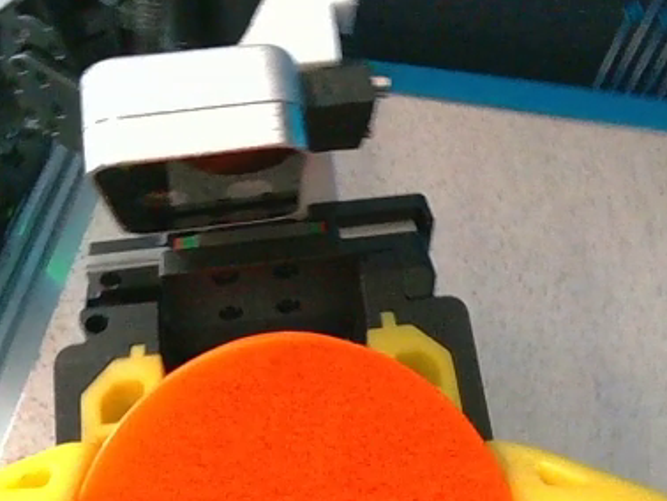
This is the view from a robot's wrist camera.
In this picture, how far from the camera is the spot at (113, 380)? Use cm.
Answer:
Roughly 16 centimetres.
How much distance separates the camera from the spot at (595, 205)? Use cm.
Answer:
Roughly 63 centimetres.
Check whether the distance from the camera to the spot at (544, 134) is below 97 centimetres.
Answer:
Yes.
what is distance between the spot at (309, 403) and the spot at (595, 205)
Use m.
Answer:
Roughly 0.61 metres.
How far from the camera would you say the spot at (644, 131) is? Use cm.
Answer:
Roughly 73 centimetres.
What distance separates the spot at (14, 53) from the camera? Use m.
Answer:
Roughly 0.26 metres.
